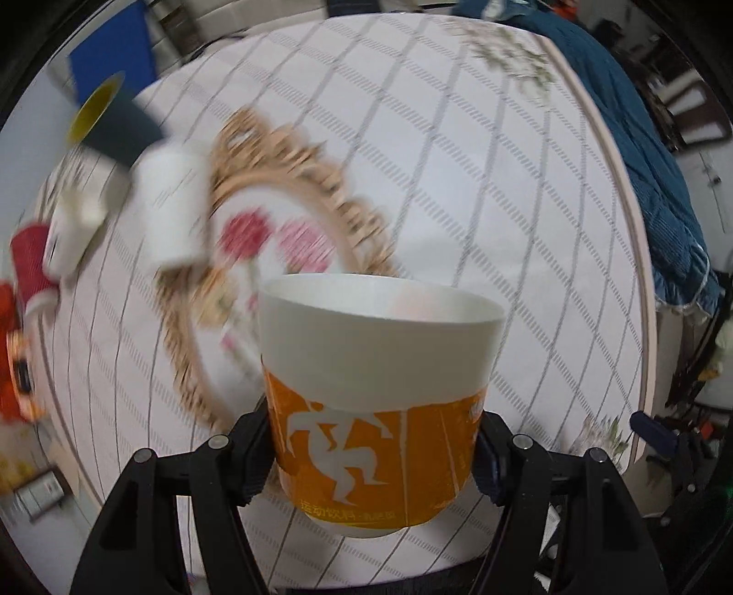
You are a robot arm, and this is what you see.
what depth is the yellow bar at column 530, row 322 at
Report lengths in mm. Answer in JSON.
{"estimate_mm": null}
Point to a plain white paper cup. Answer in JSON.
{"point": [177, 206]}
